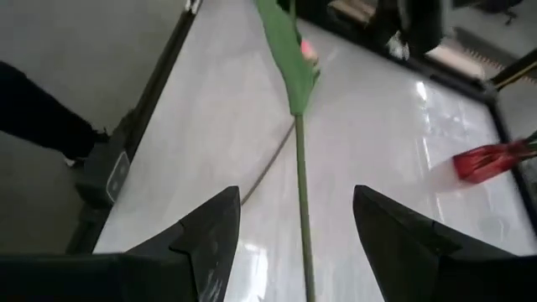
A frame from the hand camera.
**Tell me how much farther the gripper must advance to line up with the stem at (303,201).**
215 mm.

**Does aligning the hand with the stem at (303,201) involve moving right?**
Yes.

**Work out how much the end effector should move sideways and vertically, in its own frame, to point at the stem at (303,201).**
Right by 30 mm, down by 129 mm.

